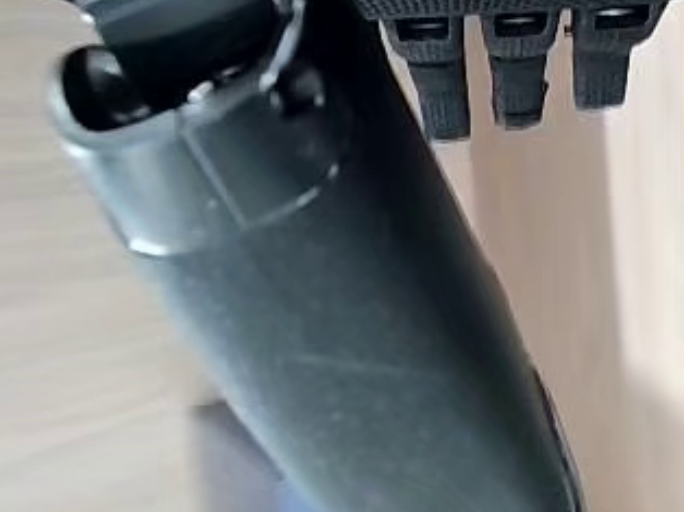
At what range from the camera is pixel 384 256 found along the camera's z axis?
62mm

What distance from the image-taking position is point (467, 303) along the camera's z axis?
0.069 m

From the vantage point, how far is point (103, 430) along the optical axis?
663 mm

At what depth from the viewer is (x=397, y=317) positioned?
64 mm

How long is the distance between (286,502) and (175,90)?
542 millimetres

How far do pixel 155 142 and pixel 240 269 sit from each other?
0.013 metres

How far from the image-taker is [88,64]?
0.207ft

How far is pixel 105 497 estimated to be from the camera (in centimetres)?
66.8

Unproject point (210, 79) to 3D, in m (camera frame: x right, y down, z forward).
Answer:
(-0.012, -0.016, 0.061)

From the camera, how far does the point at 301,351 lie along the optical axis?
0.065 m

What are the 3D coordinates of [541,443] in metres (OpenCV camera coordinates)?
(0.024, 0.022, 0.079)

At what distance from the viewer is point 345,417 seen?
0.069 m

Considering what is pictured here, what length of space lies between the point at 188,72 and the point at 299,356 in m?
0.028

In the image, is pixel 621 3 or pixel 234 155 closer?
pixel 234 155

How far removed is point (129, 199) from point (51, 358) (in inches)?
24.90

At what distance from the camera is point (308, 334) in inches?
2.50

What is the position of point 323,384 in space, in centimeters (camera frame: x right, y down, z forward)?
(-0.2, 1.2, 6.7)

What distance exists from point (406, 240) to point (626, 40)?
7.6 centimetres

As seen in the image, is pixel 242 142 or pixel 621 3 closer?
pixel 242 142
